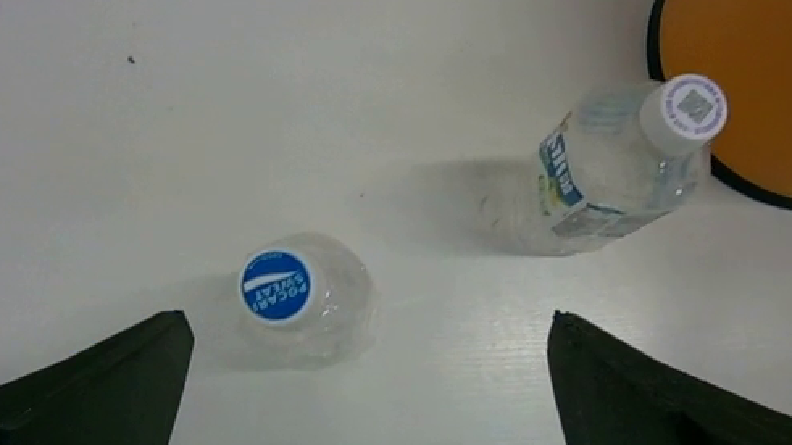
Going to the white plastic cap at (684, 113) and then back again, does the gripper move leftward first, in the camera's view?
No
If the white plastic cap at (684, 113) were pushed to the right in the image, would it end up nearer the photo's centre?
No
